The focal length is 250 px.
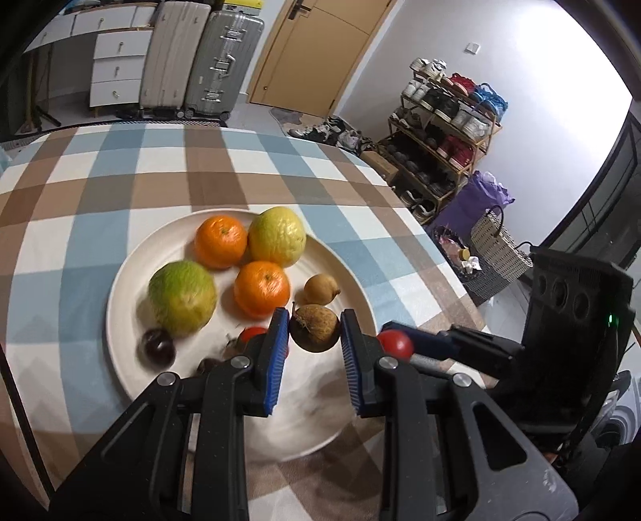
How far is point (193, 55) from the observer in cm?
93.8

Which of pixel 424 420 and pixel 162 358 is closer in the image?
pixel 424 420

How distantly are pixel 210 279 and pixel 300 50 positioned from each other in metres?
2.257

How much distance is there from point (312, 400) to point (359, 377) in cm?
10.1

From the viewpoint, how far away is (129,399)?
9.9 cm

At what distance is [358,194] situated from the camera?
391 millimetres

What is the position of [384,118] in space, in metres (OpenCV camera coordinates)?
(0.615, -1.158, 1.877)

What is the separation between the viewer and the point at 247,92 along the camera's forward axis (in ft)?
5.729

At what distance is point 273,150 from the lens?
1.235ft

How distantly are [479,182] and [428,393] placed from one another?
1423 millimetres

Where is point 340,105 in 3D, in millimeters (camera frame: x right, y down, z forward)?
(268, -1504, 2226)

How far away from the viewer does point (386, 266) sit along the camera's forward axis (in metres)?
0.296

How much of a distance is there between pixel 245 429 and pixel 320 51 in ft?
7.969

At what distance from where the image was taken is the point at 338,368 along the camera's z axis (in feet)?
0.581

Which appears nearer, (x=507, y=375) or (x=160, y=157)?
(x=507, y=375)

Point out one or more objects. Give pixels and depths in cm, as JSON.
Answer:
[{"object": "small brown pear", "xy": [315, 328], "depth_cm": 11.5}, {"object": "yellow-green citrus", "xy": [277, 237], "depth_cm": 18.4}, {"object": "cream plate", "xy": [120, 281], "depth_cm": 12.4}, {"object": "large green fruit", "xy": [182, 297], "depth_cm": 11.6}]

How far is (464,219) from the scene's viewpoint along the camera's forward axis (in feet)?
3.899

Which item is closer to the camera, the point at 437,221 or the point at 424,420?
the point at 424,420
